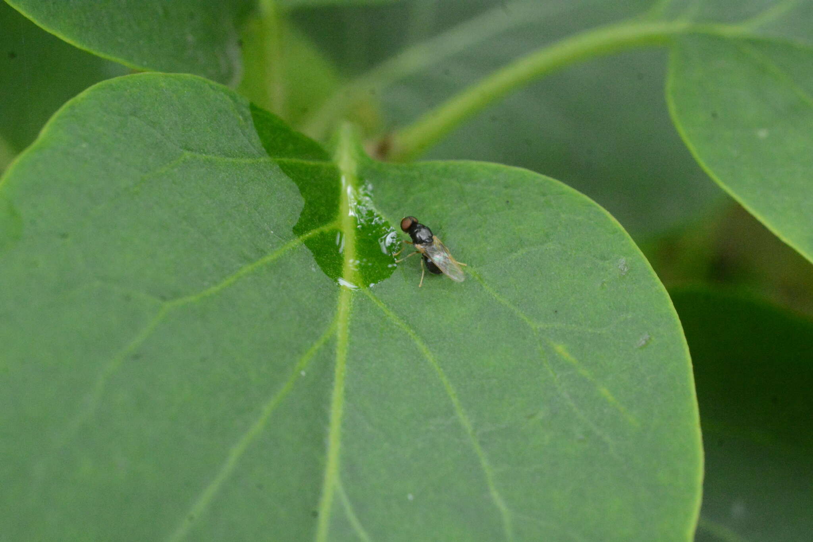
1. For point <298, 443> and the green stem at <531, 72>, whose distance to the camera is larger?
The green stem at <531, 72>
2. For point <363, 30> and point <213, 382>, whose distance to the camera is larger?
Point <363, 30>
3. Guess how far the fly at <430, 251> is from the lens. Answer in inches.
2.3 inches
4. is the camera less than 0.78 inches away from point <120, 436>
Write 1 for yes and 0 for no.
0
